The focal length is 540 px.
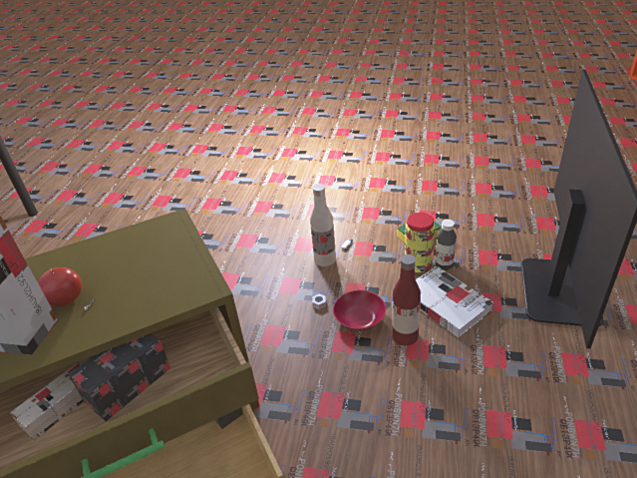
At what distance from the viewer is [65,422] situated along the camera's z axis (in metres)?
0.86

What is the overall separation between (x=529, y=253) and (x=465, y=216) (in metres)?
0.23

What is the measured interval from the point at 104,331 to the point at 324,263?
0.67m

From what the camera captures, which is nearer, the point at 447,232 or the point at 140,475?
the point at 140,475

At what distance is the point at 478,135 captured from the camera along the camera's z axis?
1935mm

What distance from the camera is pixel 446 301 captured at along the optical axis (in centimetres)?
126.4

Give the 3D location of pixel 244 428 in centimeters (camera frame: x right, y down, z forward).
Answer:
(-14.1, 36.7, 105.8)

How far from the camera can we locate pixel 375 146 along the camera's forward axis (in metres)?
1.92

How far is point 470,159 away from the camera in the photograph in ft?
5.94

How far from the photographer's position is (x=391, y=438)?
1.03 metres

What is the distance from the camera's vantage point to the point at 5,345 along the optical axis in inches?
33.09

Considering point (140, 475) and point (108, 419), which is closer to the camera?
point (108, 419)

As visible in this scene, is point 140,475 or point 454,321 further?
point 454,321

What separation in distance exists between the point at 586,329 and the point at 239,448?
27.70 inches

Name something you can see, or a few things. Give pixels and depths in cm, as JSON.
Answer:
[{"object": "bowl", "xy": [359, 309], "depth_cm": 130.1}, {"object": "bottle", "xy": [322, 229], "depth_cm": 136.2}, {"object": "monitor", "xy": [584, 224], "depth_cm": 110.3}]

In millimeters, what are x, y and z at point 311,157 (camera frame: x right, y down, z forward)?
(-22, -286, 1895)

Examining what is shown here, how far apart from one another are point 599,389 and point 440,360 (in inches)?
12.75

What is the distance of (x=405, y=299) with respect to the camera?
44.16 inches
